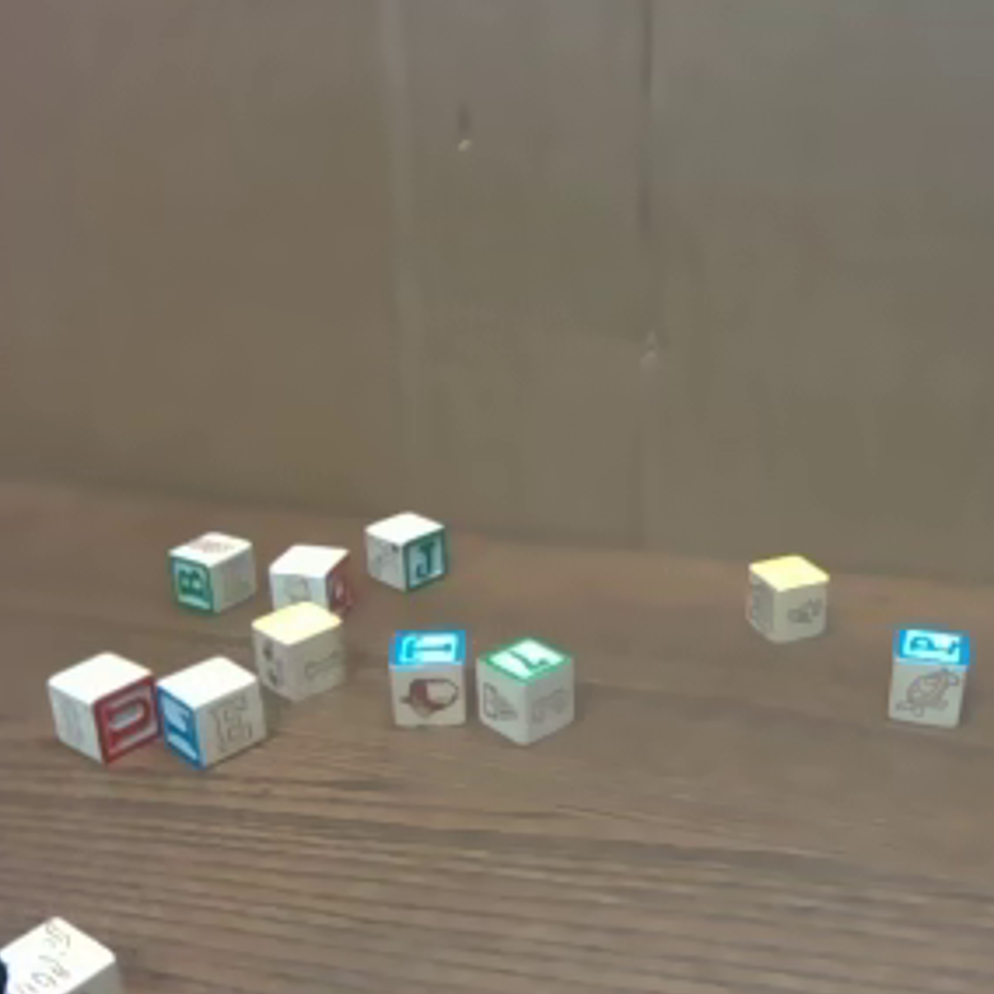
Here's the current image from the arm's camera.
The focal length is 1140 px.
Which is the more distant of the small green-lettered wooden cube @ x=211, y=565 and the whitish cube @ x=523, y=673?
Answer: Between the small green-lettered wooden cube @ x=211, y=565 and the whitish cube @ x=523, y=673, the more distant from the lens is the small green-lettered wooden cube.
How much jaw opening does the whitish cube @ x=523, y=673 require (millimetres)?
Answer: A grasp on the whitish cube @ x=523, y=673 requires a jaw opening of about 39 millimetres.
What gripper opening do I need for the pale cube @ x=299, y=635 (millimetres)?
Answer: Side to side, the width of the pale cube @ x=299, y=635 is about 36 millimetres.
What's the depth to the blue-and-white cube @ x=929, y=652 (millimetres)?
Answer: The blue-and-white cube @ x=929, y=652 sits 469 millimetres from the camera.
